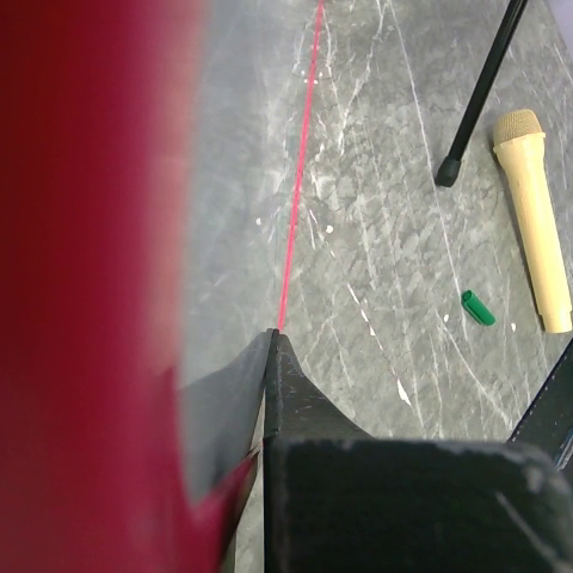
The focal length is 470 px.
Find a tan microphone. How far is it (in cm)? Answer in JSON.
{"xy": [518, 134], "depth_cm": 46.8}
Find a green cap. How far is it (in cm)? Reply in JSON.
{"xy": [470, 303], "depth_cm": 42.5}
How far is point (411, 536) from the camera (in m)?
0.03
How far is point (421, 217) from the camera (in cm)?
41.5
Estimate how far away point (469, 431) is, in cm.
40.2
